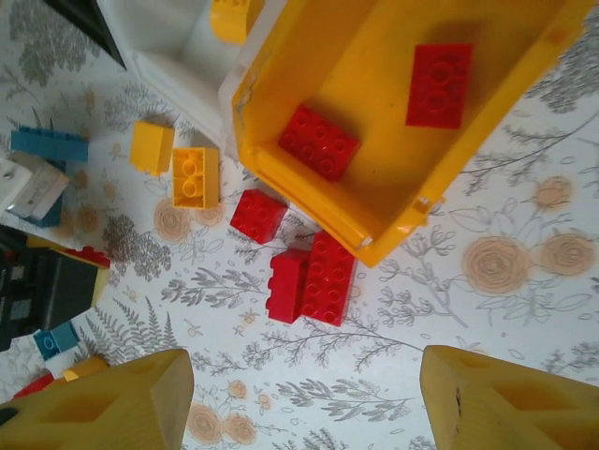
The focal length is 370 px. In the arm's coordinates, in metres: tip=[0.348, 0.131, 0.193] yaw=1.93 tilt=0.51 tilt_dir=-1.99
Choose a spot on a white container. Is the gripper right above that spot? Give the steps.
White container: at (169, 47)
Spot straight below the gripper: (397, 253)
Offset right in the picture ≈ -0.172 m
Offset up in the picture ≈ 0.160 m
Picture right, in the arm's axes = (cos(yaw), sin(yaw)) = (cos(1.93), sin(1.93)) = (-0.352, 0.936)
Picture up, in the arm's axes = (-sin(yaw), cos(yaw)) = (-0.936, -0.352)
Move = offset right × picture right + offset up × picture up = -0.172 × (-0.352, 0.936) + 0.160 × (-0.936, -0.352) = (-0.089, -0.217) m
Target = tip + move = (0.348, 0.131) + (-0.089, -0.217) = (0.259, -0.086) m
Distance to move = √((-0.089)² + (-0.217)²) = 0.235 m
Lined up (within 0.02 m)? 0.235 ≥ 0.02, so no
